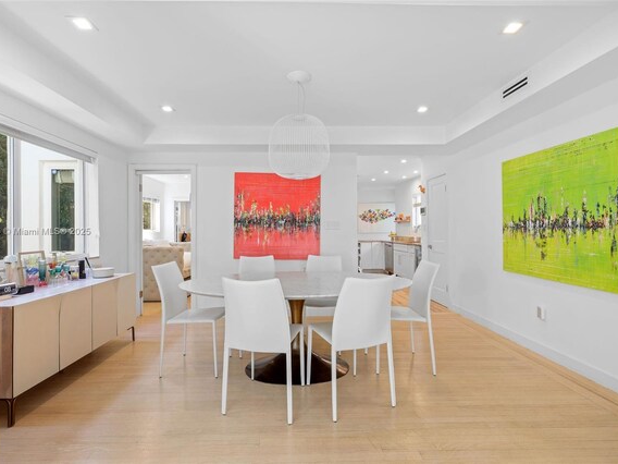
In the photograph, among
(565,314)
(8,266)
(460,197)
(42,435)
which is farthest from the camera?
(460,197)

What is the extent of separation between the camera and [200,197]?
4.98 meters

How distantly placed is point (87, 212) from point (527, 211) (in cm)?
474

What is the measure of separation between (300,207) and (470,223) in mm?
2200

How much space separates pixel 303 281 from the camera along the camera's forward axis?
2994 millimetres

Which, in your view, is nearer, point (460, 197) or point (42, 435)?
point (42, 435)

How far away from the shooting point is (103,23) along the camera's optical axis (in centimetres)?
225

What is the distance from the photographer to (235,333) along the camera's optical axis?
7.49ft

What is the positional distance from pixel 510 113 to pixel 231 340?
10.4ft

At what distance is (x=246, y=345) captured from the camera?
228cm

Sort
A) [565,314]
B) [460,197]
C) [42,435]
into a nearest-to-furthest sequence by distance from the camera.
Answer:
1. [42,435]
2. [565,314]
3. [460,197]

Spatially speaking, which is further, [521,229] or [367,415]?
[521,229]

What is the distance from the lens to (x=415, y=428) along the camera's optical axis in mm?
2157

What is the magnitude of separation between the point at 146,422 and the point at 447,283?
4.36 meters

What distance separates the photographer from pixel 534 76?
9.60 feet

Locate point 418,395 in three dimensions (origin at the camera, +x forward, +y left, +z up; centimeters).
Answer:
(257, -76, -114)

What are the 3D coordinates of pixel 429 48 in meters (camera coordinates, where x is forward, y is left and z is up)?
(2.64, -0.86, 1.31)

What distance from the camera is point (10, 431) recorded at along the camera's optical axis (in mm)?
2093

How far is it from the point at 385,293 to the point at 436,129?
305cm

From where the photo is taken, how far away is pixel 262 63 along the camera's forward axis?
283cm

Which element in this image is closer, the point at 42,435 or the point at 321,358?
the point at 42,435

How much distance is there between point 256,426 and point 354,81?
2770 millimetres

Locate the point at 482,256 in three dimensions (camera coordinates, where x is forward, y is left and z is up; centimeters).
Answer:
(443, -207, -29)
